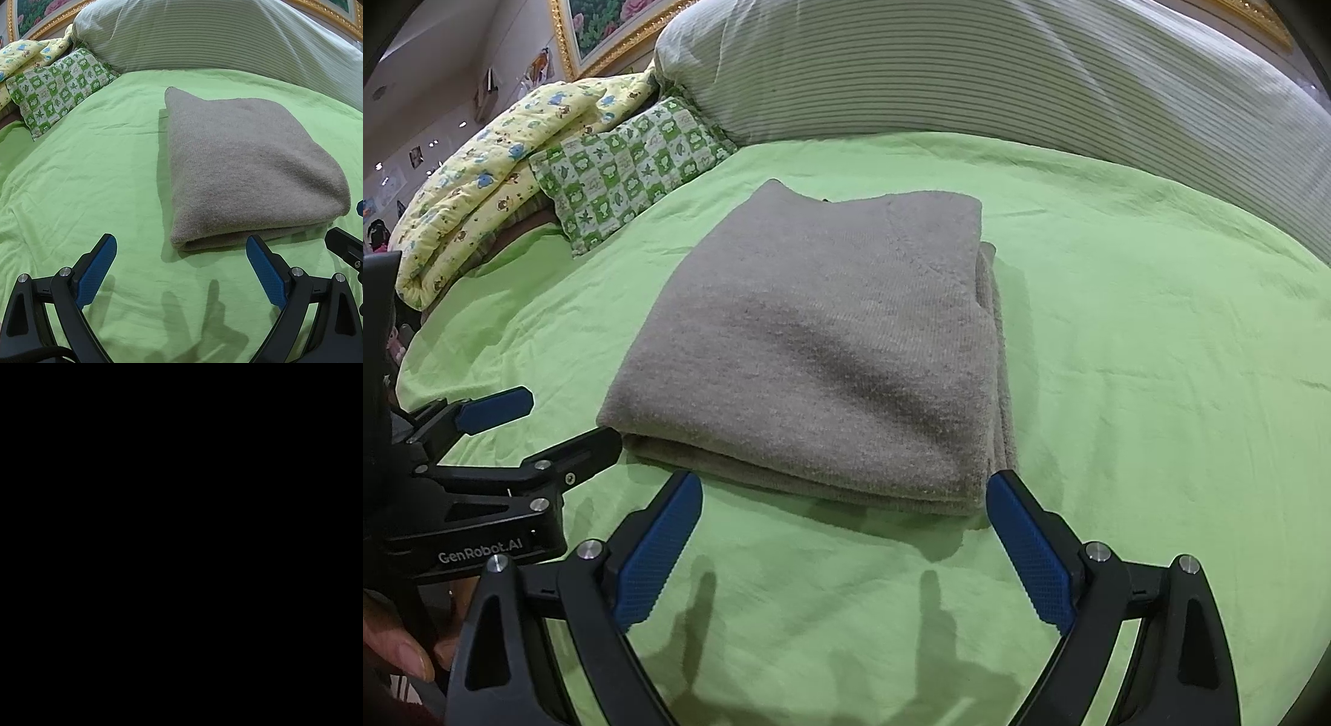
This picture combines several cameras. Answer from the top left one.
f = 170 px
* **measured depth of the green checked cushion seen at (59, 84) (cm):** 37.5
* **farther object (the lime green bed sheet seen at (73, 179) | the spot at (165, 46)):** spot at (165, 46)
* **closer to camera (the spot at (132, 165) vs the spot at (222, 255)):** spot at (222, 255)
